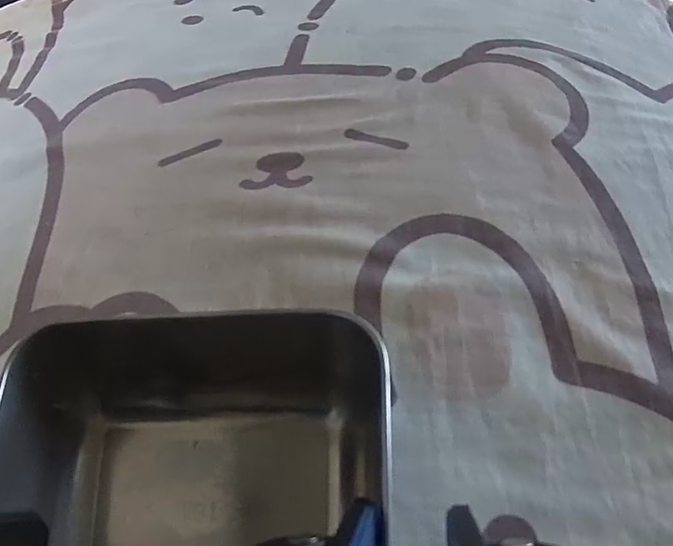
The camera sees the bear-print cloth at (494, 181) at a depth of 0.29 meters.
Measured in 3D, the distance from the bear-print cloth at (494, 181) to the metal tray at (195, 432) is 0.19 meters.
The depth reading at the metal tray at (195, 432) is 0.22 meters.
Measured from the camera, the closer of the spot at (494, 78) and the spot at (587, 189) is the spot at (587, 189).
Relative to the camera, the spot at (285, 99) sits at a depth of 0.34 meters.
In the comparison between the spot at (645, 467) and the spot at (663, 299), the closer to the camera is the spot at (645, 467).
